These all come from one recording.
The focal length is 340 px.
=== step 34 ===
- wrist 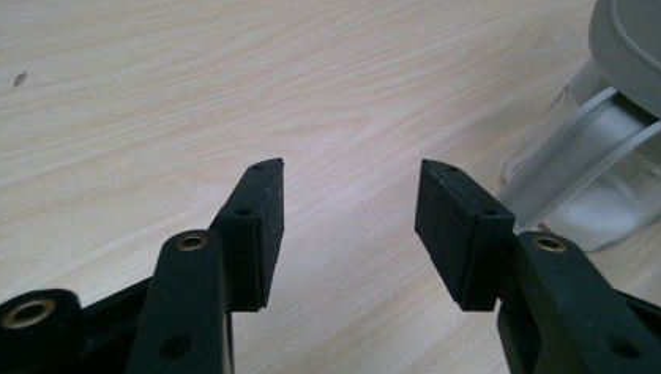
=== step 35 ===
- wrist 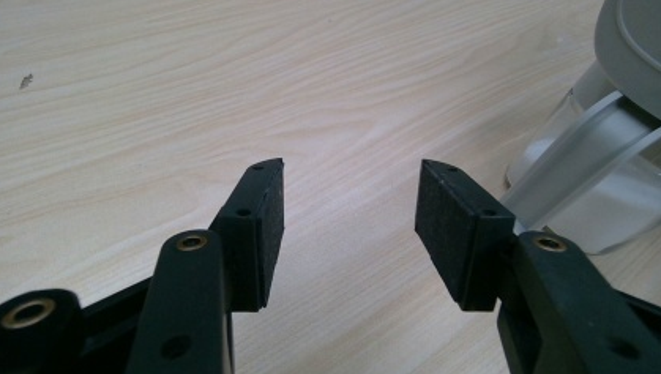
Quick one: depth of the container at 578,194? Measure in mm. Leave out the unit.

142

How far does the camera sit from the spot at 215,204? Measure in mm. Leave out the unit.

188

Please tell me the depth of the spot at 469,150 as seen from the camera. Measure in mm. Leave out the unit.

231

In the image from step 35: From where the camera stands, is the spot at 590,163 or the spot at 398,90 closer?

spot at 590,163

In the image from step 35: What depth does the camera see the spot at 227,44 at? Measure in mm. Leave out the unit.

273

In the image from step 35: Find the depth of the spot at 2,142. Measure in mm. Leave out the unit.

198

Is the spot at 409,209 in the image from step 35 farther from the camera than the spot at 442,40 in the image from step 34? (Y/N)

N.

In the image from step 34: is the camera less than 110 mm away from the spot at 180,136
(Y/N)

N.

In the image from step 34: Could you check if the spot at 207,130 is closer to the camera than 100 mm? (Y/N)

N.

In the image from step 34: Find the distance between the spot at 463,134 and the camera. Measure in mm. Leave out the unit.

237

